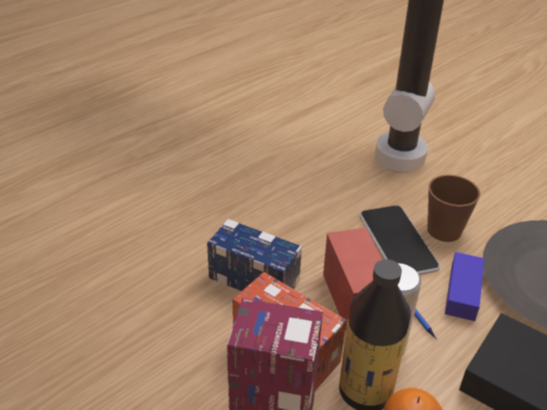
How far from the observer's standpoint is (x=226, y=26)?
166.0 cm

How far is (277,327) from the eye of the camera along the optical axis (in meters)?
0.704

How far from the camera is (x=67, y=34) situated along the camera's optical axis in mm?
1607

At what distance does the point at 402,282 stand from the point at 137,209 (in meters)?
0.493

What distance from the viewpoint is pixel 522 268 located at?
101.5cm

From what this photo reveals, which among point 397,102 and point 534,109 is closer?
point 397,102

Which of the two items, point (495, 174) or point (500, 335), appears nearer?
point (500, 335)

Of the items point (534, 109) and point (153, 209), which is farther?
point (534, 109)

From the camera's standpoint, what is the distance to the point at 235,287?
0.972 m

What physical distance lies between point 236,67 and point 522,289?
2.648ft

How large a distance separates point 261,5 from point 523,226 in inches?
39.08

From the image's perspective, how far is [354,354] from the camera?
76.9 cm

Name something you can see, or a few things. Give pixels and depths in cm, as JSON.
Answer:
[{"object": "cup", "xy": [449, 215], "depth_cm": 102.0}]

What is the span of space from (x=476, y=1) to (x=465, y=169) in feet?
2.637

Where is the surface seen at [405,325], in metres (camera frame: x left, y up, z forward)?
(-0.145, -0.133, 0.734)

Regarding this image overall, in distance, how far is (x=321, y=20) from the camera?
170.4cm

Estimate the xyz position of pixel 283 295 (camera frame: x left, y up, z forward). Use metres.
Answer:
(-0.013, -0.115, 0.852)

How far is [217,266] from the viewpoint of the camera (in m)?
0.964
